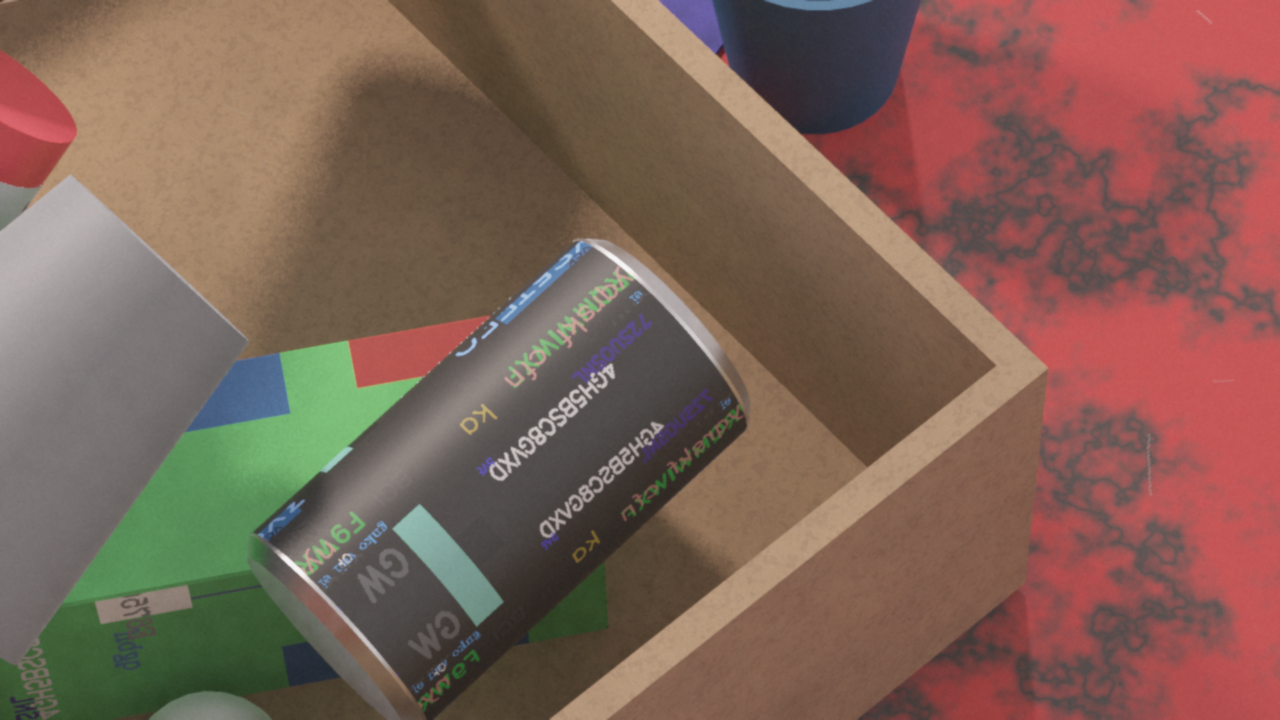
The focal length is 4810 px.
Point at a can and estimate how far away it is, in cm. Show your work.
Pixel: (501, 480)
Endpoints: (316, 650), (689, 310)
Span in the image = √((689 - 316)² + (650 - 310)²) = 505 px
True span ≈ 13.0 cm
Depth = focal length · true span / span in the image = 4810 · 13.0 / 505 = 123.8 cm
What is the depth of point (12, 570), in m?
1.18
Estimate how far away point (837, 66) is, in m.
1.36
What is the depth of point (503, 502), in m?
1.20
